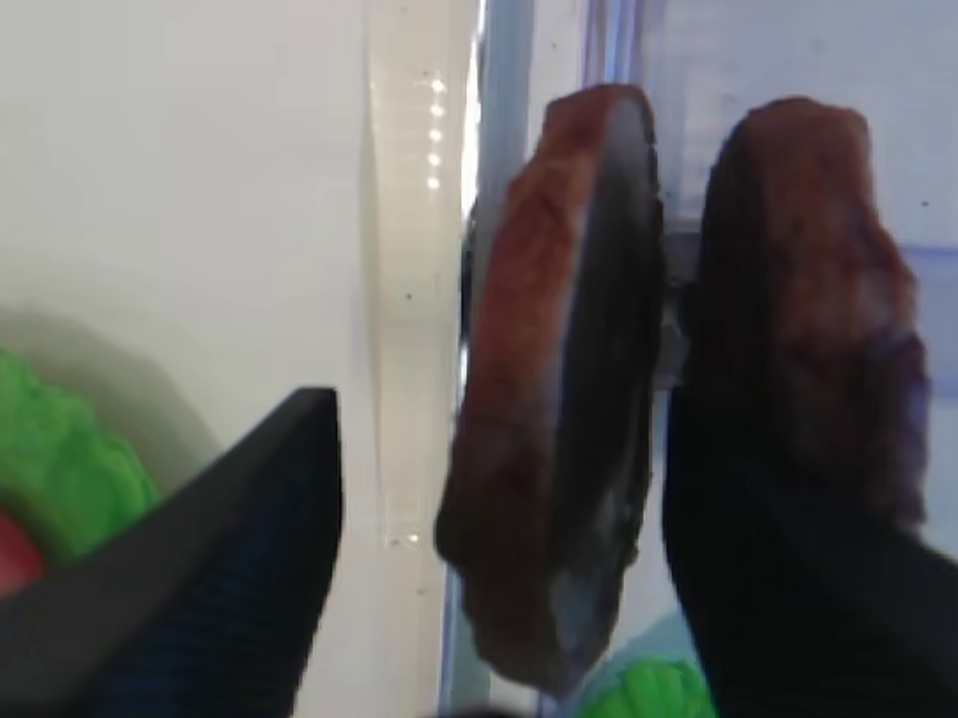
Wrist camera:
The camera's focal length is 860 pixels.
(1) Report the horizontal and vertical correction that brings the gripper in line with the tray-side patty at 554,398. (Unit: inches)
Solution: 0.2 inches right and 0.7 inches up
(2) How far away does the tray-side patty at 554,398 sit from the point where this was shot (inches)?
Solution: Around 3.9 inches
